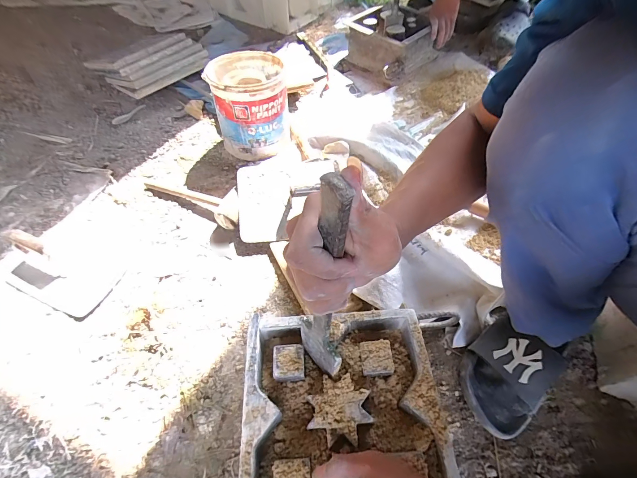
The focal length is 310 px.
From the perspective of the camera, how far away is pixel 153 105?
0.928 metres

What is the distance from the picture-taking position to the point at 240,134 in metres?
0.722

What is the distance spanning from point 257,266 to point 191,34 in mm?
939

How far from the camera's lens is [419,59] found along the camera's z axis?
41.42 inches

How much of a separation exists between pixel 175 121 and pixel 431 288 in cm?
80.4

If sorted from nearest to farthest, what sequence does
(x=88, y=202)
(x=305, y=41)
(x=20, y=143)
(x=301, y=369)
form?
(x=301, y=369) < (x=88, y=202) < (x=20, y=143) < (x=305, y=41)

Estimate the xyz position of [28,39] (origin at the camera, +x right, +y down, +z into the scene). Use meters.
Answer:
(-1.006, -0.692, 1.076)

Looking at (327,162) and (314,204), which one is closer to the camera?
(314,204)

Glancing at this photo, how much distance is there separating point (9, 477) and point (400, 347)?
1.828 feet

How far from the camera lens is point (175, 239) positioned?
0.658m

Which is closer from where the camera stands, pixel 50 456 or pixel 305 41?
pixel 50 456

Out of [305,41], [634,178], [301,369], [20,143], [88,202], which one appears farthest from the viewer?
[305,41]

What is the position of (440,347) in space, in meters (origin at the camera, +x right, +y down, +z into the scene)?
(0.208, 0.185, 0.532)

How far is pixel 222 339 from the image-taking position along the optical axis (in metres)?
0.537

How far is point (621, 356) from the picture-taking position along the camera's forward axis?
0.444 m

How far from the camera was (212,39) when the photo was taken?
112.5 centimetres

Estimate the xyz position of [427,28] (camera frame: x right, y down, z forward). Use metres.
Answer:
(0.355, -0.683, 1.011)

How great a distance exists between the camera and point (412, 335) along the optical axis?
408 mm

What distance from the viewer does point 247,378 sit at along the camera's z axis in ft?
1.229

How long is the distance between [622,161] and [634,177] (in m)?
0.015

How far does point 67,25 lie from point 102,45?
232 millimetres

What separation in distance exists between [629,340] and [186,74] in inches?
45.11

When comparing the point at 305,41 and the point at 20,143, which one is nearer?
the point at 20,143
